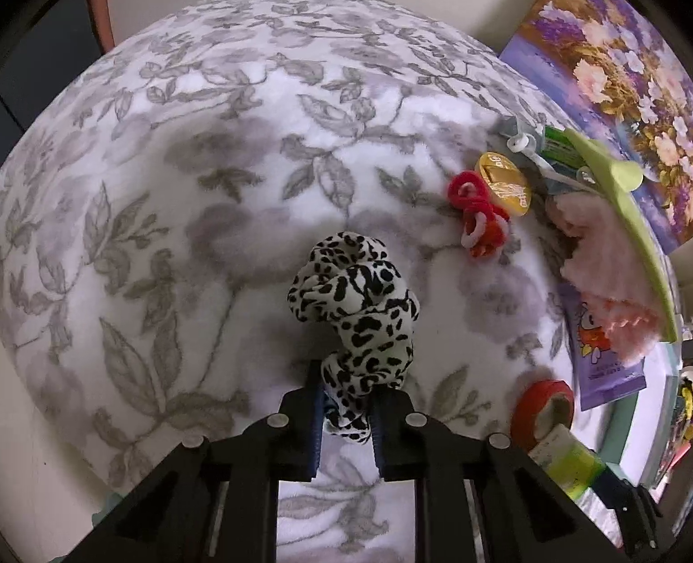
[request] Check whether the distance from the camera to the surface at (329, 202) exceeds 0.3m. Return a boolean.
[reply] false
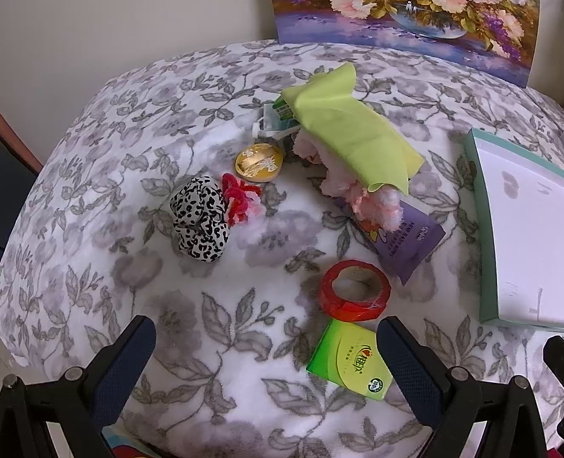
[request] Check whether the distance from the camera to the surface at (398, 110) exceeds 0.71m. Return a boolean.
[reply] false
